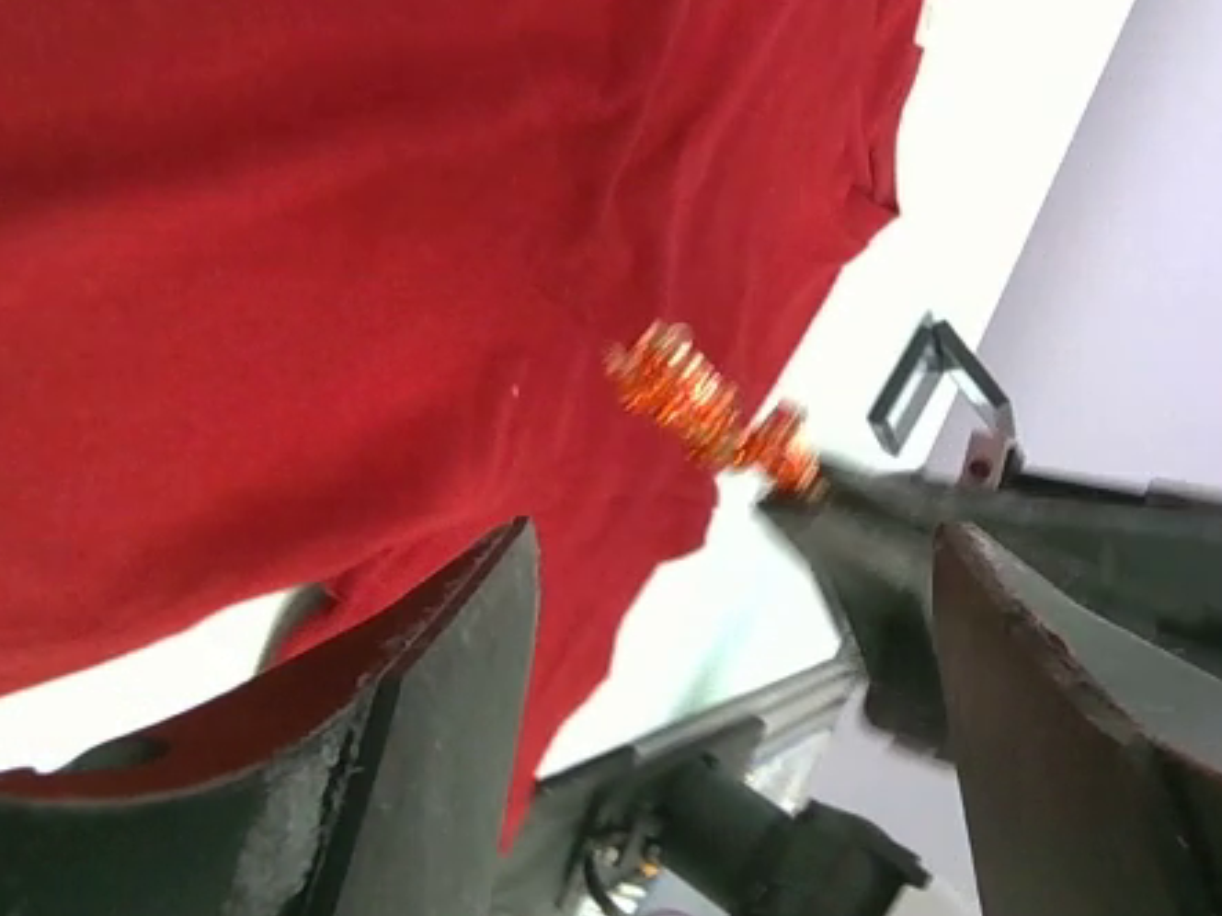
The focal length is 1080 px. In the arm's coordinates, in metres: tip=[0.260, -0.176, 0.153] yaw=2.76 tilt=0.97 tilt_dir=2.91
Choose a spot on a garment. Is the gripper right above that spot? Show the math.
Garment: at (321, 78)
Going straight down, the gripper lands at: (131, 198)
Gap right in the picture ≈ 0.048 m
Gap up in the picture ≈ 0.005 m
Picture right, in the arm's axes = (cos(yaw), sin(yaw)) = (cos(2.76), sin(2.76)) = (-0.928, 0.372)
Picture up, in the arm's axes = (-sin(yaw), cos(yaw)) = (-0.372, -0.928)
Move = gap right × picture right + gap up × picture up = 0.048 × (-0.928, 0.372) + 0.005 × (-0.372, -0.928) = (-0.046, 0.013) m
Target = tip + move = (0.260, -0.176) + (-0.046, 0.013) = (0.214, -0.163) m
Length of the move = √((-0.046)² + 0.013²) = 0.048 m
Lined up (within 0.02 m)? 0.048 ≥ 0.02, so no
